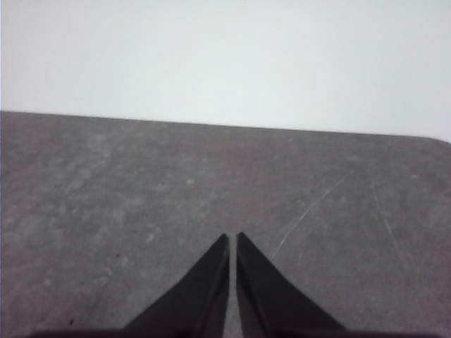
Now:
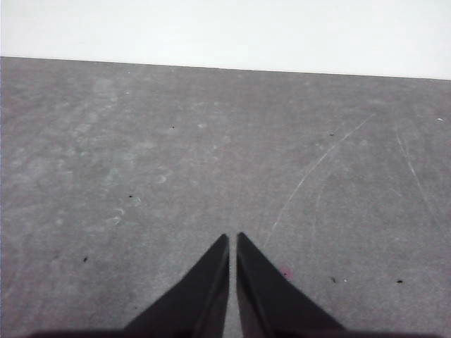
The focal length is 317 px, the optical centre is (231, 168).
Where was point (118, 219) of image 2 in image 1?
[106, 279]
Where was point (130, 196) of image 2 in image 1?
[118, 255]
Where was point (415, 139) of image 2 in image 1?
[390, 196]
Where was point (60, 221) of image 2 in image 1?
[48, 282]
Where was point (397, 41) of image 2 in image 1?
[372, 102]
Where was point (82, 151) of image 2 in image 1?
[73, 209]
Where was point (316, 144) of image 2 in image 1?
[298, 201]
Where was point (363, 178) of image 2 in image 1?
[342, 236]
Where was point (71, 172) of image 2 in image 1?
[61, 230]
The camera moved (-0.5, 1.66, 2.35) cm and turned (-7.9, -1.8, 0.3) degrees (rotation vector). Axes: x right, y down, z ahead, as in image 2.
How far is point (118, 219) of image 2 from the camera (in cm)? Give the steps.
Same point in image 1: (106, 279)
Lens distortion: small
With the camera's turn undone = (106, 279) rotated by (7.9, 1.8, -0.3) degrees = (122, 232)
Shift in y = 232 - 219 = 13 px
Pixels from centre = 232 - 168 = 64 px
Depth = (focal length * move down - pixels from centre * move ahead) / shift = (317 * 1.66 - 64 * 2.35) / 13 = (526.22 - 150.4) / 13 = 375.82 / 13 = 28.9 cm
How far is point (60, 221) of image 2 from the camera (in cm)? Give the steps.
Same point in image 1: (48, 282)
Lens distortion: small
With the camera's turn undone = (48, 282) rotated by (7.9, 1.8, -0.3) degrees = (68, 234)
Shift in y = 234 - 221 = 13 px
Pixels from centre = 234 - 168 = 66 px
Depth = (focal length * move down - pixels from centre * move ahead) / shift = (317 * 1.66 - 66 * 2.35) / 13 = (526.22 - 155.1) / 13 = 371.12 / 13 = 28.5 cm
